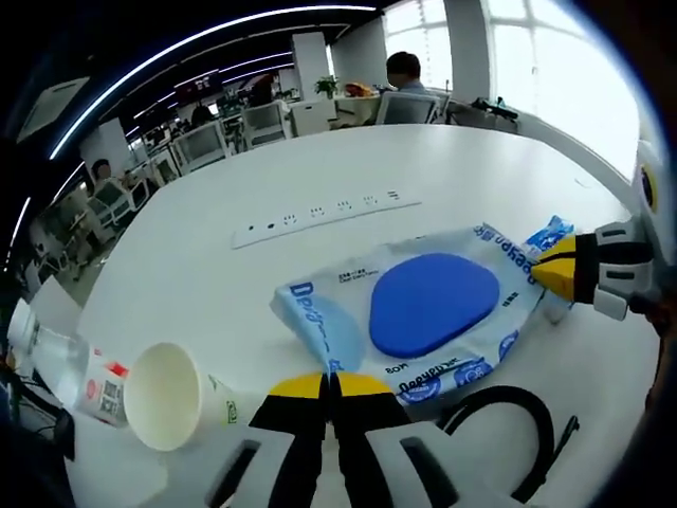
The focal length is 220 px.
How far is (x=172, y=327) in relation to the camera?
248 mm

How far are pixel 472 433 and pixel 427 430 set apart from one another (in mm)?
123

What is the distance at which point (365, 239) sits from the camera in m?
0.302

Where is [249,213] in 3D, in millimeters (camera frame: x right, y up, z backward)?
(-178, 111, -426)

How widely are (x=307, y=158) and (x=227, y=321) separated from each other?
555mm

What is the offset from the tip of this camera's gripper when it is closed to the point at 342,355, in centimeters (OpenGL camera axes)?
(0.6, -0.1, 0.0)

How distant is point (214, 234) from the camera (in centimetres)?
39.9

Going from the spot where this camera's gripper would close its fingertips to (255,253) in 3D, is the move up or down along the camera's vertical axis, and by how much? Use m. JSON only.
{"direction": "up", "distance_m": 0.071}

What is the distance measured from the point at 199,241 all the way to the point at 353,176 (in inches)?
14.01

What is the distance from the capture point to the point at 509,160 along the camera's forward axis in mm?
468

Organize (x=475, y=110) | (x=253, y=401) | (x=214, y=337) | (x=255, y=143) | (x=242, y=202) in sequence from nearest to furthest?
(x=253, y=401) → (x=214, y=337) → (x=242, y=202) → (x=475, y=110) → (x=255, y=143)

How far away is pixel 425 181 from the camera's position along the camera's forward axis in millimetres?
399

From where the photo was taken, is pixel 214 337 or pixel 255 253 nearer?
pixel 214 337

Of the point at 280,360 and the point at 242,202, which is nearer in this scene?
the point at 280,360

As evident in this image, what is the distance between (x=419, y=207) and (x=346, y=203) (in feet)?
0.410

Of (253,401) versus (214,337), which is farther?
(214,337)

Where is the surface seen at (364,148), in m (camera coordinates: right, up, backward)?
(0.086, 0.358, -0.607)

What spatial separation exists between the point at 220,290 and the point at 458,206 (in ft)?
1.281

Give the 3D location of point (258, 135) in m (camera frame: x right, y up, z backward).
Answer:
(-0.924, 1.569, -2.235)

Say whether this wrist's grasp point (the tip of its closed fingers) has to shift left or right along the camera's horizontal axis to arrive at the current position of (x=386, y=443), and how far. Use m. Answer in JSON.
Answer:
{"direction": "right", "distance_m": 0.018}

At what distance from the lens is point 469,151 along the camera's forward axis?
51.9 cm

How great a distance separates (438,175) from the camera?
0.416 meters

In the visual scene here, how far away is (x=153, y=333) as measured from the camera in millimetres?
244

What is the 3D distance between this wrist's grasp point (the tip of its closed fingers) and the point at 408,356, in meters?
0.048

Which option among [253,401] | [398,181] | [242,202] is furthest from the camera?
[242,202]

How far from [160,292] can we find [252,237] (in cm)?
20.3

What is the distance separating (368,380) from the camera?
0.297 feet
